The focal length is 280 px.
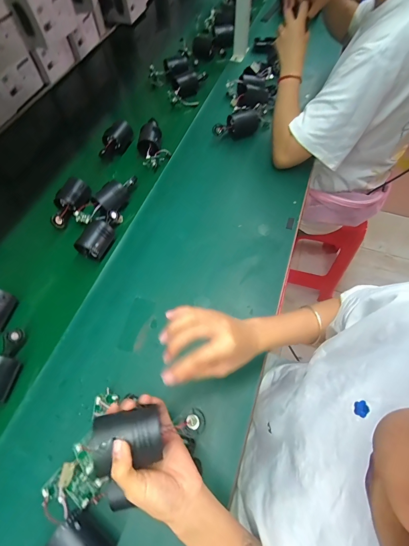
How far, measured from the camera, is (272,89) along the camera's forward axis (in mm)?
855

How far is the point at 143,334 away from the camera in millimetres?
497

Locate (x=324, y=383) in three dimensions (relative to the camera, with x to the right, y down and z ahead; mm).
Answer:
(123, 113, 283)

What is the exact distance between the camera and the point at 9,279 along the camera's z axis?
0.970m

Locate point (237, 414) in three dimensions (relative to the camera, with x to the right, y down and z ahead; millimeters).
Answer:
(59, 250, 491)

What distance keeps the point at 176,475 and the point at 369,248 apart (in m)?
1.545

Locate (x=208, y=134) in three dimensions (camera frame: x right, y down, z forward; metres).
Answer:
(0.010, -0.372, 0.747)

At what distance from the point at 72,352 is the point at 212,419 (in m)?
0.263

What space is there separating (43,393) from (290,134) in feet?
2.266

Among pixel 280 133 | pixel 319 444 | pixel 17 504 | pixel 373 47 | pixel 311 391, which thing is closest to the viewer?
pixel 319 444

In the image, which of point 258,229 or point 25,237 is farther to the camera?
point 25,237

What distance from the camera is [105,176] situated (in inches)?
31.76

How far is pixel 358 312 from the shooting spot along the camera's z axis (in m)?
0.288

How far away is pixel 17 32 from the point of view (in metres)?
0.778

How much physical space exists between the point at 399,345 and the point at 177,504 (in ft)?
0.829

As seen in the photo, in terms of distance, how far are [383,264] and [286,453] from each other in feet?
4.797

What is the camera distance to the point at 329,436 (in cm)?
25.0

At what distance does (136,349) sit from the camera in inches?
19.13

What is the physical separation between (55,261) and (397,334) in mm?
1064

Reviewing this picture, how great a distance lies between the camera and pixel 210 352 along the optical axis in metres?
0.306

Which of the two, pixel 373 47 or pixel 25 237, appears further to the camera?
pixel 25 237

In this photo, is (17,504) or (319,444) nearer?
(319,444)

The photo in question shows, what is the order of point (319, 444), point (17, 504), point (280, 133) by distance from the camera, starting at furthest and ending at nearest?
point (280, 133) → point (17, 504) → point (319, 444)
